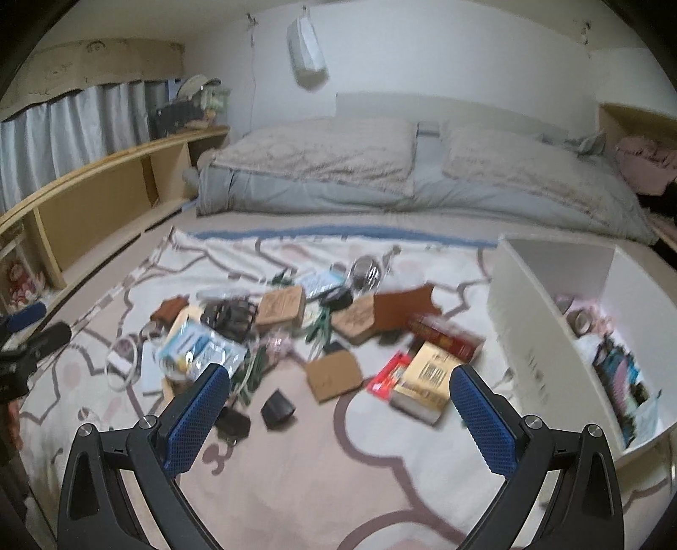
In this image, the depth of the spot at pixel (520, 299) is roughly 23.6 centimeters.
In camera coordinates, the spot at pixel (265, 177) has a depth of 74.9 centimeters.
As the crow flies, the spot at pixel (149, 404) to the spot at pixel (520, 299) is 44.5 centimeters.
Relative to the camera, the spot at pixel (436, 158) sits at a depth of 80.8 centimeters.
Along the optical axis, the spot at pixel (118, 342) is offset behind the spot at pixel (149, 404) by 4.8 centimeters.
The z-distance from the camera to the spot at pixel (508, 290) is 27.0 centimeters.
